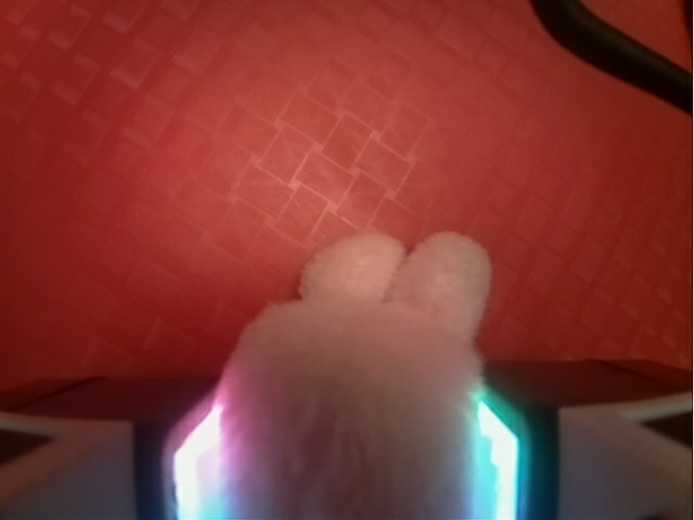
the surface at 650,146 z-depth:
8.7 centimetres
the surface at 645,151 observed depth:
8.6 centimetres
sensor-to-surface at 500,298 distance:
8.1 centimetres
camera range to the surface at 16,153:
6.6 centimetres
camera range to the surface at 31,371:
6.7 centimetres
3D distance between the surface at 500,298 and the surface at 16,153:
10.7 centimetres
